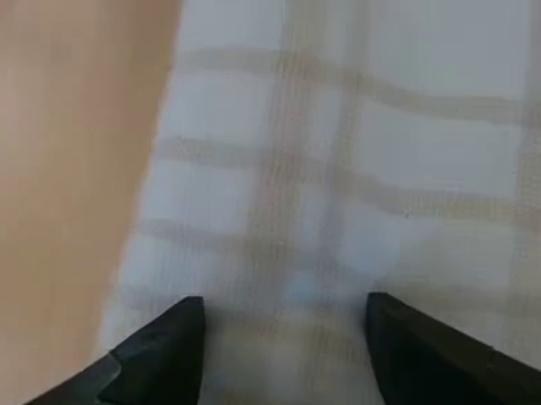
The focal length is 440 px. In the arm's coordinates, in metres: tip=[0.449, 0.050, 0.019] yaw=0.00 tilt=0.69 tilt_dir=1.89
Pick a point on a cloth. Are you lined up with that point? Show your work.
Cloth: at (417, 150)
Spot straight below the gripper: (294, 326)
Offset right in the image ≈ 0.038 m
Offset up in the image ≈ 0.051 m
Image right, in the arm's axes = (cos(yaw), sin(yaw)) = (cos(0.00), sin(0.00)) = (1.000, 0.000)
Image up, in the arm's axes = (-sin(yaw), cos(yaw)) = (0.000, 1.000)
Move = offset right × image right + offset up × image up = 0.038 × (1.000, 0.000) + 0.051 × (0.000, 1.000) = (0.038, 0.051) m
New position = tip + move = (0.449, 0.050) + (0.038, 0.051) = (0.487, 0.101) m
Distance to move = √(0.038² + 0.051²) = 0.064 m
Lined up (within 0.02 m)? 0.064 ≥ 0.02, so no
